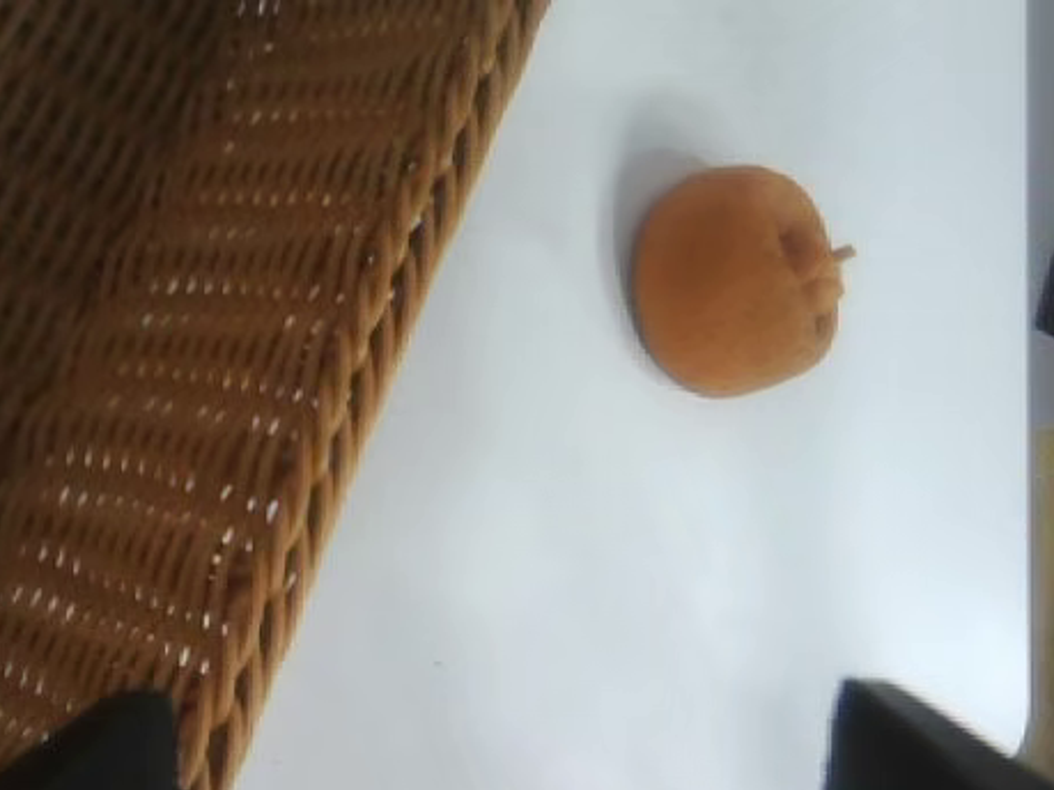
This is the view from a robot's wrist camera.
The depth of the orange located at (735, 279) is 16 inches.
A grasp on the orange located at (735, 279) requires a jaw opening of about 3 inches.
